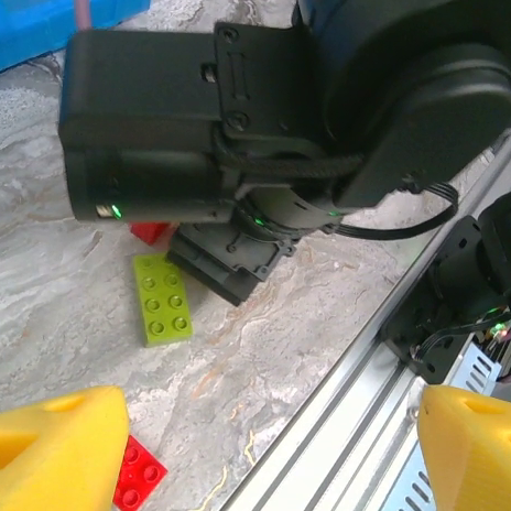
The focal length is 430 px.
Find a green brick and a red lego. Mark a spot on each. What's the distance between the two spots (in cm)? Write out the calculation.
Green brick: at (159, 280), depth ≈ 30.9 cm
Red lego: at (142, 471), depth ≈ 25.5 cm
Difference across the image ≈ 11.0 cm
Depth difference = 30.9 - 25.5 = 5.4 cm
Total distance = √(difference across the image² + depth difference²) = √(11.0² + 5.4²) = 12.3 cm
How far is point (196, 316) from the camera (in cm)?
32.7
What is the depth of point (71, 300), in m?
0.299
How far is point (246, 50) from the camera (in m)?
0.146
